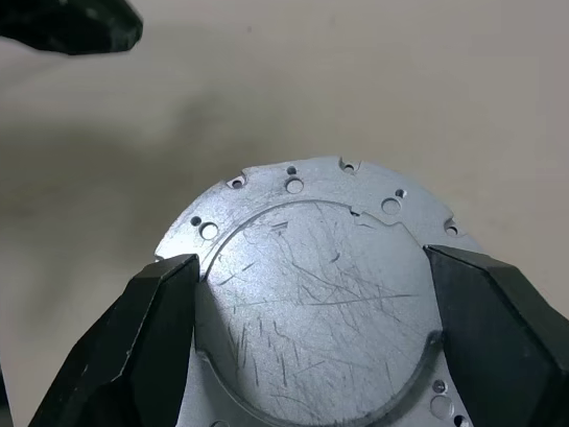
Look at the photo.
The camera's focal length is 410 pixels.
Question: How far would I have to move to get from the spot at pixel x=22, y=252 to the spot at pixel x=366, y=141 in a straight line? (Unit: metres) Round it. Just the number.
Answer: 0.13

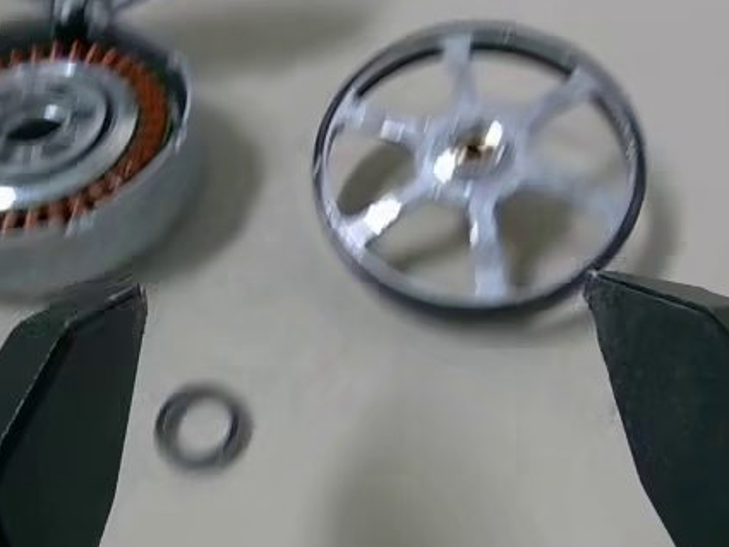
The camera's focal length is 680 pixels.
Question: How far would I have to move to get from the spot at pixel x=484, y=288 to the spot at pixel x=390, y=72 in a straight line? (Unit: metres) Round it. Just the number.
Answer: 0.07

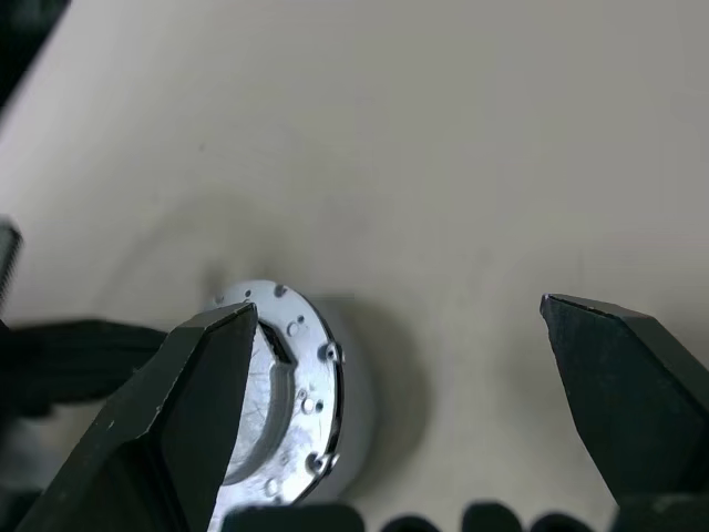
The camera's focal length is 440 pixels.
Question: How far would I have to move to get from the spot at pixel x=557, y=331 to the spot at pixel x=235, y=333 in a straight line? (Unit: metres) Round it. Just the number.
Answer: 0.07

